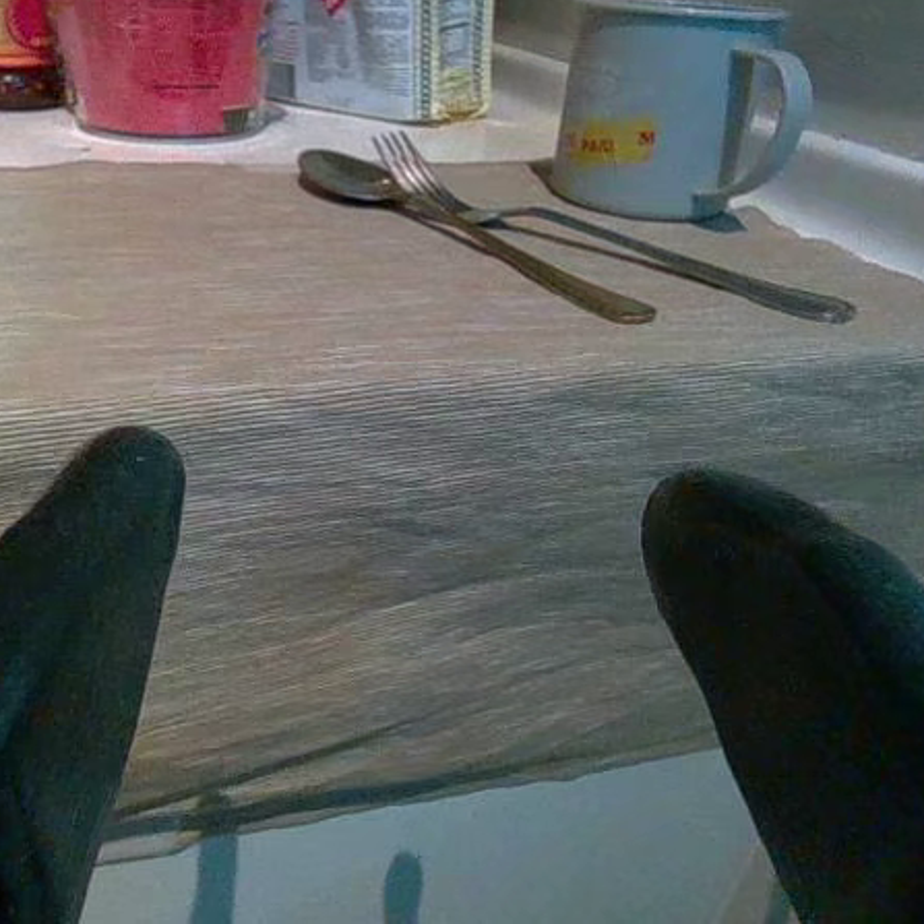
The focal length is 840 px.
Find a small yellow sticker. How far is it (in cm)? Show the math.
Location: (596, 143)
Opposite edges: (569, 141), (656, 141)
Apparent size = 656 − 569 = 87 px
Actual size ≈ 3.6 cm
Depth = focal length × actual size ÷ apparent size = 840 × 3.6 ÷ 87 = 34.8 cm
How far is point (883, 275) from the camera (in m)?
0.301
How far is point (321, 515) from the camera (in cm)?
21.6
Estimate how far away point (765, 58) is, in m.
0.302
